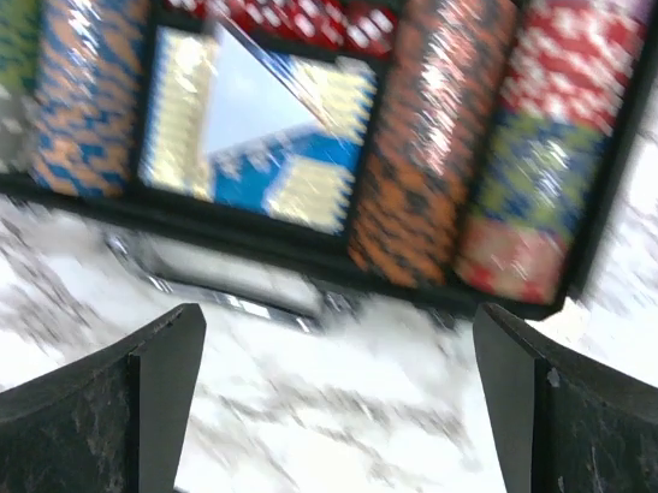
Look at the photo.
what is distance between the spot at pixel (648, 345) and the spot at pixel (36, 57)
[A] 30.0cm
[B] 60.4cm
[A] 30.0cm
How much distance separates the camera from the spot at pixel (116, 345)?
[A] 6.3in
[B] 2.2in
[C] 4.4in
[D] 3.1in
[C] 4.4in
